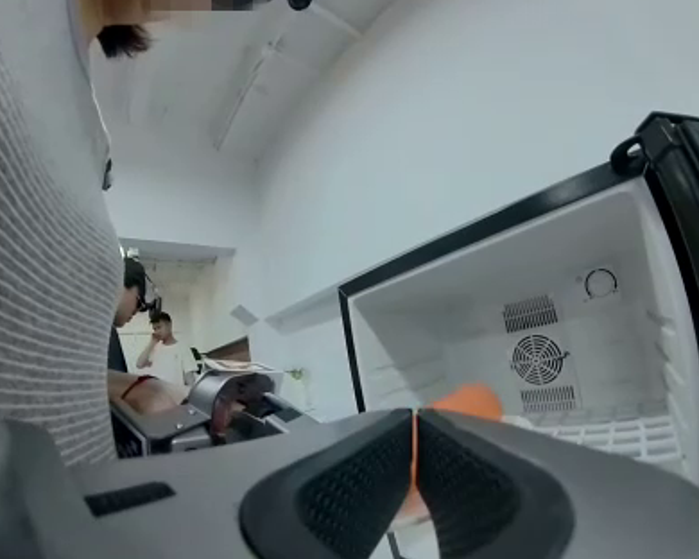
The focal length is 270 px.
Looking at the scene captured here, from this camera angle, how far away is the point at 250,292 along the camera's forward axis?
8.163 ft

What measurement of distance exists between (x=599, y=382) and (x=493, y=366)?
7.13 inches

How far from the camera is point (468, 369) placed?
0.464 m

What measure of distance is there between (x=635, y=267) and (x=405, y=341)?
0.380 meters

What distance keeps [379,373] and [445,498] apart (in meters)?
0.348

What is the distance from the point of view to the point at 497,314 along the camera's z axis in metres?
0.423

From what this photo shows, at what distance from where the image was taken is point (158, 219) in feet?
6.625

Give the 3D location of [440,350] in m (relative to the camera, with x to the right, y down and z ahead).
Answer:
(0.177, 0.143, 0.509)

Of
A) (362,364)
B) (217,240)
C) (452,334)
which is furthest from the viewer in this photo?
(217,240)

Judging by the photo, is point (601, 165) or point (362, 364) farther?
point (362, 364)

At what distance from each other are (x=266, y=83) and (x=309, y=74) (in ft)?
1.148

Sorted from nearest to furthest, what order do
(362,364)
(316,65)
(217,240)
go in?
(362,364)
(316,65)
(217,240)

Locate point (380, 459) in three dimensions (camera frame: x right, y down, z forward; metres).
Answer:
(0.009, 0.063, 0.085)

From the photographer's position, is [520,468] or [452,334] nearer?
[520,468]

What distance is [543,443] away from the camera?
0.061 m

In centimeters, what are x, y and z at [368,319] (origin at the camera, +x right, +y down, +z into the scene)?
(2.9, 6.4, 42.9)

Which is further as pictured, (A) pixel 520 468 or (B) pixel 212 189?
(B) pixel 212 189

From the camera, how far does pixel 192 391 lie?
0.656 ft

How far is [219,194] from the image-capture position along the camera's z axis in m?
2.407

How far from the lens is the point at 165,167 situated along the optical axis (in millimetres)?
2085

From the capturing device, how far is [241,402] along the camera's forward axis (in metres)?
0.220

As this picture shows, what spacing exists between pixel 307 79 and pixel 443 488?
2.490 meters

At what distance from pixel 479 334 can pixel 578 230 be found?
0.292 m
